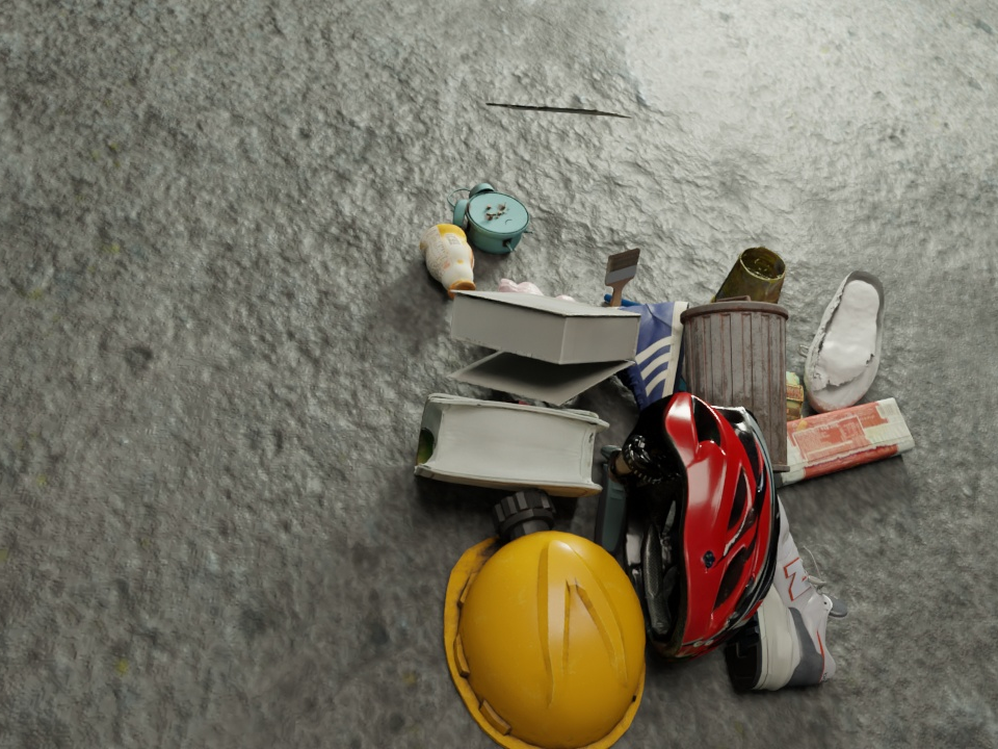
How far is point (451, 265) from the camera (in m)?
1.223
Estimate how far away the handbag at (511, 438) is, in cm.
104.6
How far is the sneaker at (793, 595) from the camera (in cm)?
105.9
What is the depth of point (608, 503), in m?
1.073
